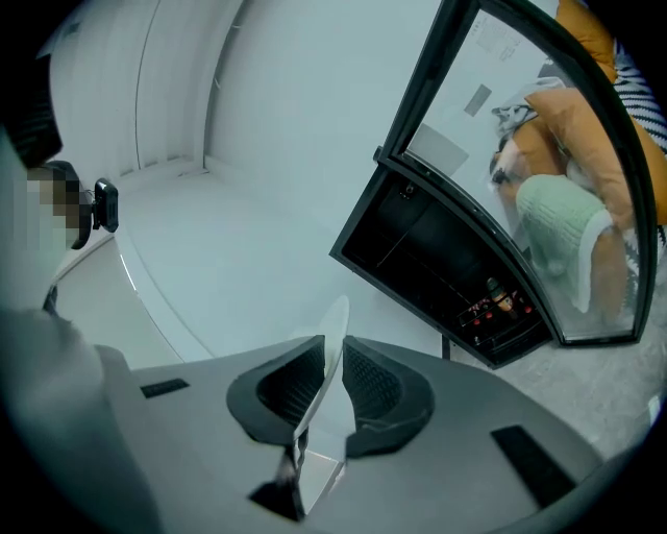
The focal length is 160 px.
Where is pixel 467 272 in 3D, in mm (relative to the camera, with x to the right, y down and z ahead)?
(641, 51, 622)

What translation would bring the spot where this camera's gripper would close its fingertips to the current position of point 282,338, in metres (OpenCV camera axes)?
(-0.210, 0.274, 0.511)

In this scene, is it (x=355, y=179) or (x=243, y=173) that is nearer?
(x=355, y=179)

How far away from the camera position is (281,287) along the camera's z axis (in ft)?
2.532

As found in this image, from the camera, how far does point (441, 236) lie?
61.2 cm

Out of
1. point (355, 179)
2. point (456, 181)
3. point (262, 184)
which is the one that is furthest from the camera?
point (262, 184)

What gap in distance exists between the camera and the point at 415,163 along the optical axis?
26.3 cm

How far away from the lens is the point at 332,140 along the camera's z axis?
2.358 feet

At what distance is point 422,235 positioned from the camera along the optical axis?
64.9 cm

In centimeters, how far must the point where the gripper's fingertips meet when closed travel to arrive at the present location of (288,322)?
63.6

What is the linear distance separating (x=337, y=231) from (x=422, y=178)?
736 millimetres

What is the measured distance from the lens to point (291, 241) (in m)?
1.004

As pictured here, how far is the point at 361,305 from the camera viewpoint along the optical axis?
0.870 metres

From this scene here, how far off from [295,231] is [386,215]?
25.63 inches

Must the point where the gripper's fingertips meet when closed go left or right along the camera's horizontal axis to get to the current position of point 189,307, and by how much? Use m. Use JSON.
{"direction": "left", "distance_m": 0.626}

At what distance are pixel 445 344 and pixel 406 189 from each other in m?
1.052

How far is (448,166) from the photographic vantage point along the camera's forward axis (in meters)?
0.244

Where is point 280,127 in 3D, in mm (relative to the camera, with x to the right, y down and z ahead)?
(-330, -839, 779)

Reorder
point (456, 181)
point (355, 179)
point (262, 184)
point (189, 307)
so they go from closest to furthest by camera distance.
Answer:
point (456, 181)
point (189, 307)
point (355, 179)
point (262, 184)

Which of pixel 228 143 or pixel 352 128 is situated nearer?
pixel 352 128

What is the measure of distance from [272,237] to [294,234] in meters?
0.155

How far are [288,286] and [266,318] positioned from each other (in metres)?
0.202

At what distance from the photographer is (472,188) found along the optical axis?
25.1 cm

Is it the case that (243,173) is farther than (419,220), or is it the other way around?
(243,173)

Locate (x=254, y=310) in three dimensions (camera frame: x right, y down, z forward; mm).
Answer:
(-355, 217, 649)

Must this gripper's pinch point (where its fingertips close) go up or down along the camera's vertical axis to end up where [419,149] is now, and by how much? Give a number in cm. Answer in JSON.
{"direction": "up", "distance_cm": 27.1}

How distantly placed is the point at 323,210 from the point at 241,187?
818 millimetres
